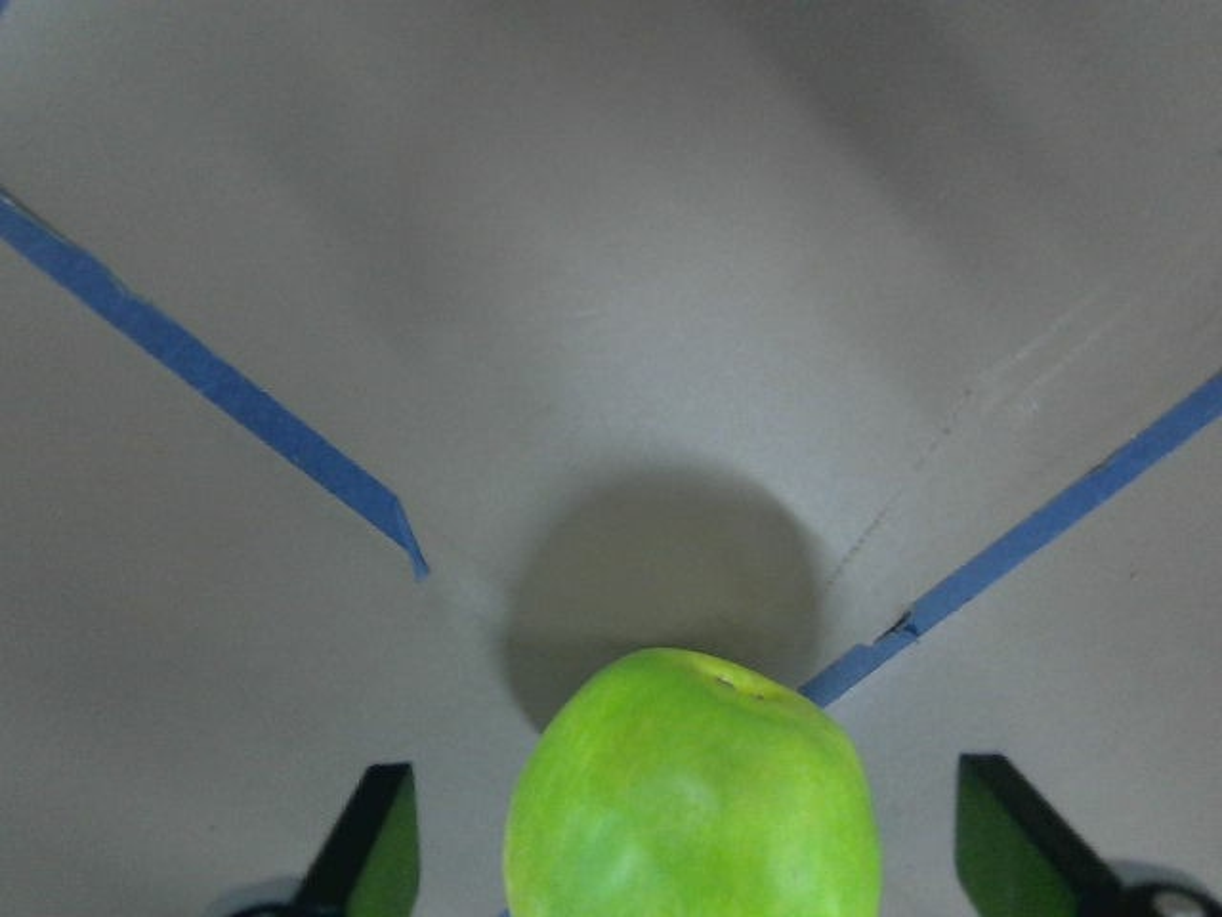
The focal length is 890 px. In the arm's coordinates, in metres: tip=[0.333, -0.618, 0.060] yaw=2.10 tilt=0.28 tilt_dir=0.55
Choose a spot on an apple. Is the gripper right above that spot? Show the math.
Apple: at (692, 788)
Spot straight below the gripper: (672, 703)
Error right in the picture ≈ 0.002 m
Error up in the picture ≈ -0.008 m
Picture right, in the arm's axes = (cos(yaw), sin(yaw)) = (cos(2.10), sin(2.10)) = (-0.505, 0.863)
Picture up, in the arm's axes = (-sin(yaw), cos(yaw)) = (-0.863, -0.505)
Move = error right * picture right + error up * picture up = 0.002 * (-0.505, 0.863) + (-0.008) * (-0.863, -0.505) = (0.006, 0.006) m
Goal = tip + move = (0.333, -0.618) + (0.006, 0.006) = (0.339, -0.612) m
Length of the move = sqrt(0.006^2 + 0.006^2) = 0.008 m
Lined up (within 0.02 m)? 0.008 < 0.02, so yes
